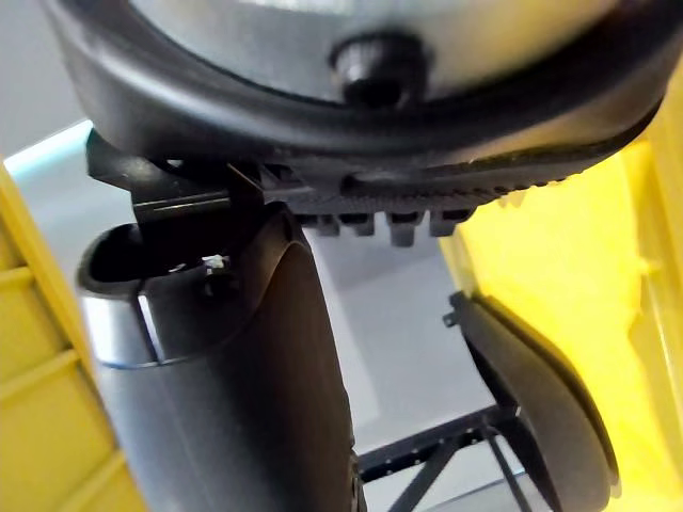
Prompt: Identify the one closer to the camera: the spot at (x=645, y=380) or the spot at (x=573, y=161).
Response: the spot at (x=573, y=161)

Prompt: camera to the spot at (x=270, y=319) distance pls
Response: around 62 mm

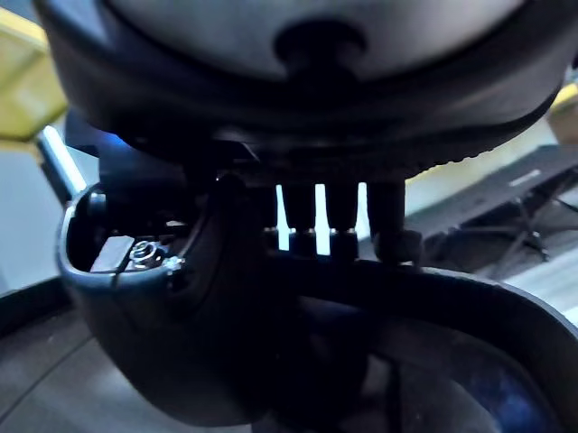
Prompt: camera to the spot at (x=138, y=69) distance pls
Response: around 49 mm

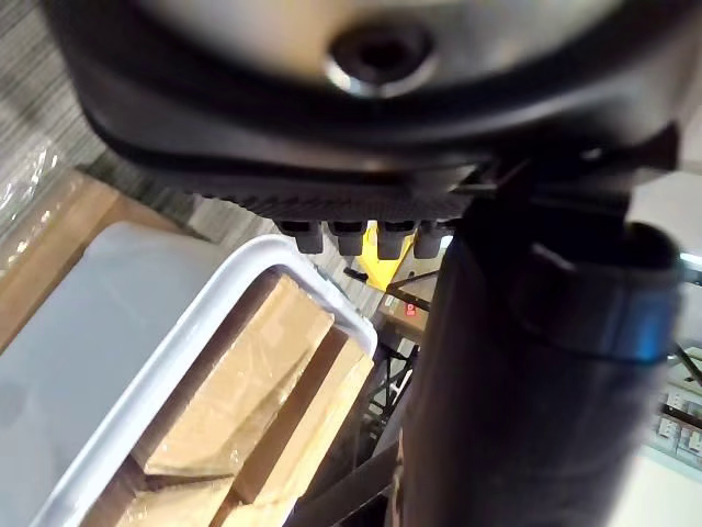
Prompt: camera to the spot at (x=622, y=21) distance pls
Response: around 39 mm

